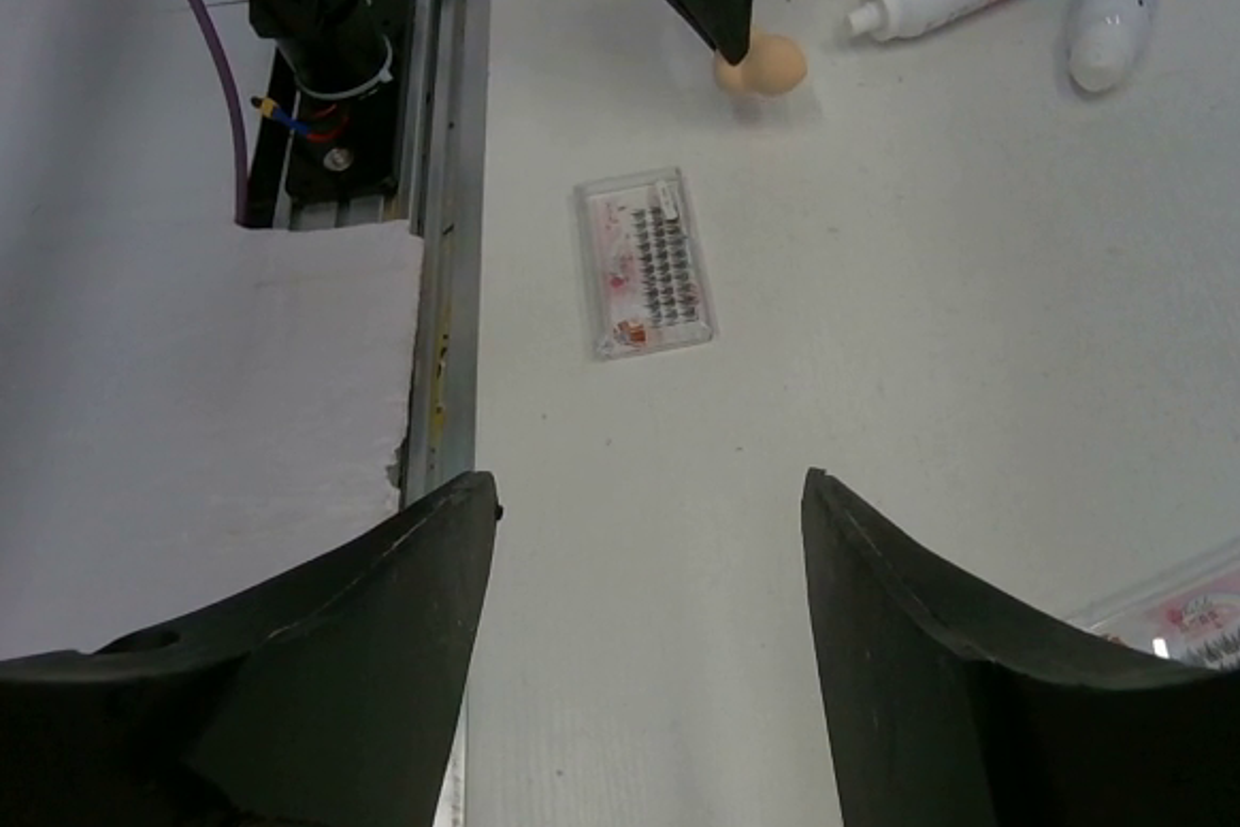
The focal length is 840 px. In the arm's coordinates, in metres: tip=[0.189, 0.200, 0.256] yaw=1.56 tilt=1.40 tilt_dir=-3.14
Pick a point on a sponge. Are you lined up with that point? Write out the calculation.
Sponge: at (761, 69)
Where the gripper would land if lowered straight down: (701, 716)
Error right in the picture: about 0.036 m
Error up in the picture: about 0.344 m
Picture right, in the arm's axes = (cos(yaw), sin(yaw)) = (cos(1.56), sin(1.56)) = (0.011, 1.000)
Picture up, in the arm's axes = (-sin(yaw), cos(yaw)) = (-1.000, 0.011)
Move = error right * picture right + error up * picture up = 0.036 * (0.011, 1.000) + 0.344 * (-1.000, 0.011) = (-0.344, 0.040) m
Goal = tip + move = (0.189, 0.200) + (-0.344, 0.040) = (-0.155, 0.240) m
Length of the move = sqrt((-0.344)^2 + 0.040^2) = 0.346 m
Lined up (within 0.02 m)? 0.346 >= 0.02, so no
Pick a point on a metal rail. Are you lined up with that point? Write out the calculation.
Metal rail: at (435, 201)
Where the gripper would land if lowered straight down: (701, 716)
Error right in the picture: about -0.164 m
Error up in the picture: about 0.300 m
Picture right, in the arm's axes = (cos(yaw), sin(yaw)) = (cos(1.56), sin(1.56)) = (0.011, 1.000)
Picture up, in the arm's axes = (-sin(yaw), cos(yaw)) = (-1.000, 0.011)
Move = error right * picture right + error up * picture up = -0.164 * (0.011, 1.000) + 0.300 * (-1.000, 0.011) = (-0.302, -0.161) m
Goal = tip + move = (0.189, 0.200) + (-0.302, -0.161) = (-0.113, 0.039) m
Length of the move = sqrt((-0.302)^2 + (-0.161)^2) = 0.342 m
Lined up (within 0.02 m)? 0.342 >= 0.02, so no
